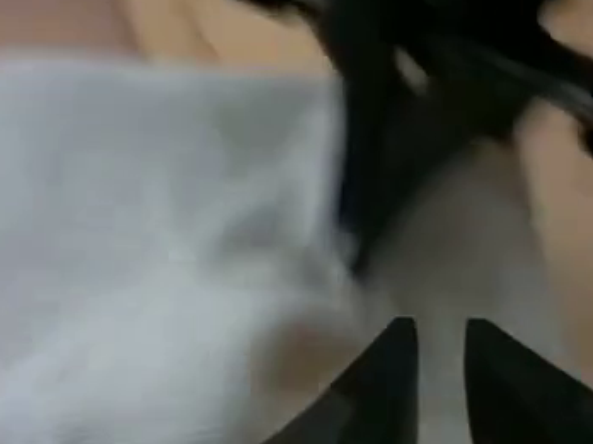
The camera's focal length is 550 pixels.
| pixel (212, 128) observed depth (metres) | 0.275 |
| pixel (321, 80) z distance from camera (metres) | 0.290 |
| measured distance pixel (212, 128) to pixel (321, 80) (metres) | 0.061 |
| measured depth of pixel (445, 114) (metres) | 0.162 |
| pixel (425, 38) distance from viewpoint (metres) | 0.160 |
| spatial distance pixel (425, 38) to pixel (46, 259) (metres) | 0.171 |
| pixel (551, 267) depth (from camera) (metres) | 0.240 |
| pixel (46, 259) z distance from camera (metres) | 0.238 |
